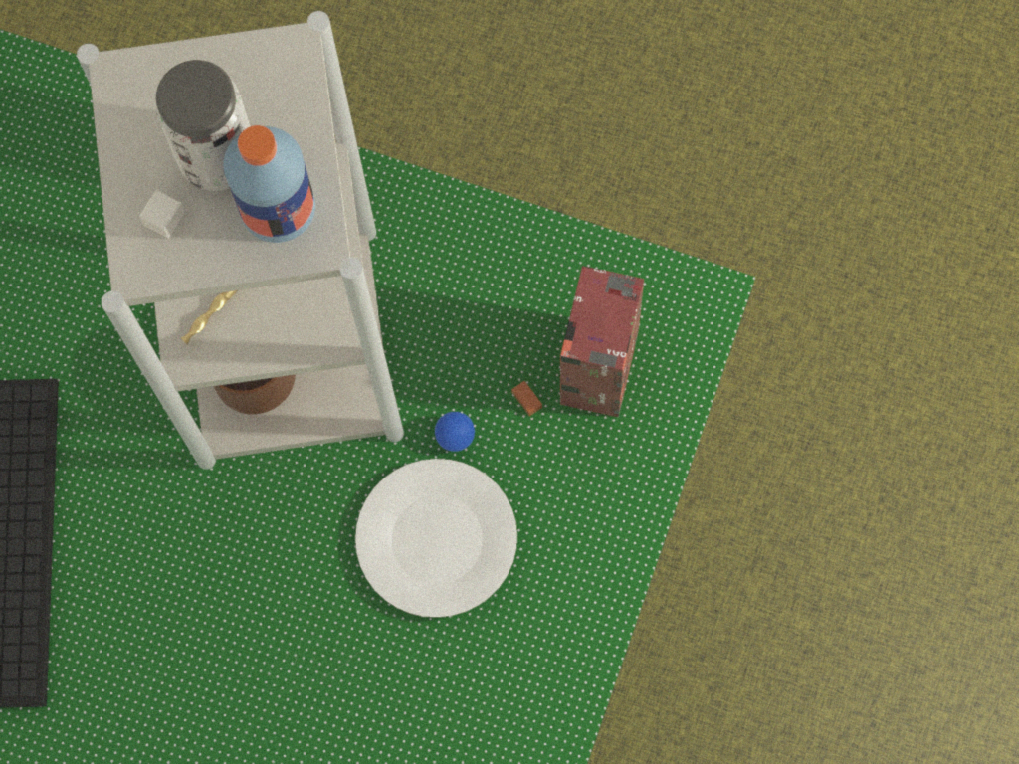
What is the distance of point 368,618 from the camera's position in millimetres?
2440

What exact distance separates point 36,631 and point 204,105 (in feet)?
2.55

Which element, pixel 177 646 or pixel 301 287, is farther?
pixel 177 646

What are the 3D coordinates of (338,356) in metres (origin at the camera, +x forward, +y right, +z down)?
(2.228, -0.166, -0.025)

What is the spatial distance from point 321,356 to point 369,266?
32.4 cm

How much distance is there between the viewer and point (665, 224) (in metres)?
3.43

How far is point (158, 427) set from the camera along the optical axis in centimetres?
250.4

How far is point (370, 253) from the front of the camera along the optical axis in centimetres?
255.6

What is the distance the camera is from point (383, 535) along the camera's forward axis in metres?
2.46

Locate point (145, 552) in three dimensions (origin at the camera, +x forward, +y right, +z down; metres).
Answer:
(2.465, -0.391, 0.183)

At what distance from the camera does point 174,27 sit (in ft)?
11.59

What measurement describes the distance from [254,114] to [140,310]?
579mm

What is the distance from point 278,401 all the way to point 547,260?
339mm

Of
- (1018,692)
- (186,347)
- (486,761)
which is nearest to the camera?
(186,347)

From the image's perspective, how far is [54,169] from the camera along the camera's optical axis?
102.06 inches

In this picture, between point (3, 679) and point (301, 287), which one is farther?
point (3, 679)

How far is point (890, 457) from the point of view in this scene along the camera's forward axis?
130.62 inches
